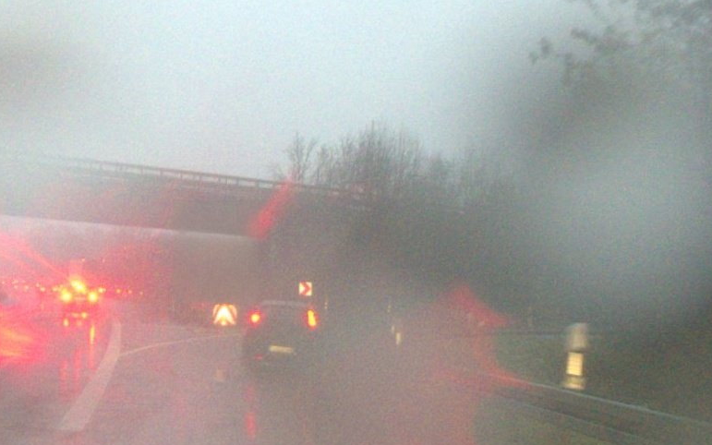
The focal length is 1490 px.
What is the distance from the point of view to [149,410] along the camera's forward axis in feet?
167

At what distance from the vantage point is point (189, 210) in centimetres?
7491

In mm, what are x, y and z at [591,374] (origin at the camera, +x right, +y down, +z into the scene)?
(2004, 1246, 12929)

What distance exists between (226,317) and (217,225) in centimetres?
2387

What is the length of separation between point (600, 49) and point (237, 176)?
42244 mm

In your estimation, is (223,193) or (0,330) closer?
(0,330)

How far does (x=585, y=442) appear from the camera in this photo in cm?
1294

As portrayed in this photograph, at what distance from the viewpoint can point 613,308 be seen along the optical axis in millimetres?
12940

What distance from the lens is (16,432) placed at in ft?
56.4

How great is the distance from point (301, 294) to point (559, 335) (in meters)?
46.6

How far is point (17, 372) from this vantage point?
17.0 meters

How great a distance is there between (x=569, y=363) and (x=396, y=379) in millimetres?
12180

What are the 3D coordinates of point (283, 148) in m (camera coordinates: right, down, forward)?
(-3.67, -3.55, 75.14)

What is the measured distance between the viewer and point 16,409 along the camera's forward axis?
17055mm

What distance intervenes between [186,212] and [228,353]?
2432 centimetres

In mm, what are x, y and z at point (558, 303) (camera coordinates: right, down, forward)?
(1734, 667, 13041)

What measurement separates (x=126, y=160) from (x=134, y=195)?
1.70 metres

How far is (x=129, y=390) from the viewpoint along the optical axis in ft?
167

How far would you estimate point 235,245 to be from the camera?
75.1 meters
